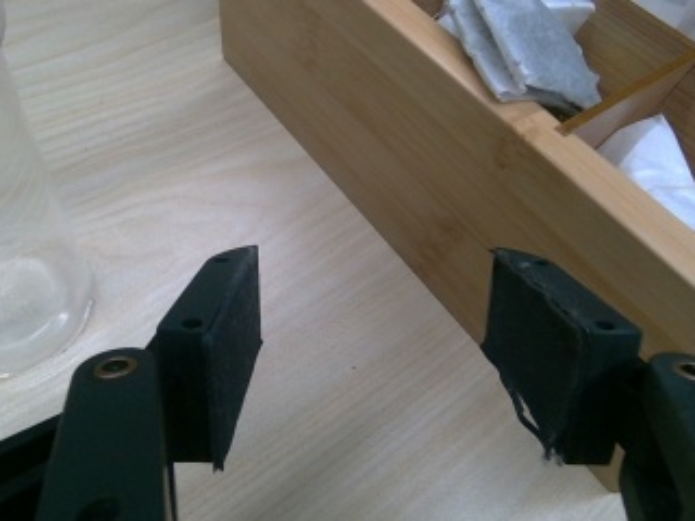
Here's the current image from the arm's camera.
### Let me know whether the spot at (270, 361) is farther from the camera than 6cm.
Yes

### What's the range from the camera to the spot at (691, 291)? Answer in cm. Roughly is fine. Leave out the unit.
10

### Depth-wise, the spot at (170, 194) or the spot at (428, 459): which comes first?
spot at (428, 459)

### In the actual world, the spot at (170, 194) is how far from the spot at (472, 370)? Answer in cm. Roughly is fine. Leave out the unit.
13

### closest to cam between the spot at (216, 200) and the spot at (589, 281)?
spot at (589, 281)

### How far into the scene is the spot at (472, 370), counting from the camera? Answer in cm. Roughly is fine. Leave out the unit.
16

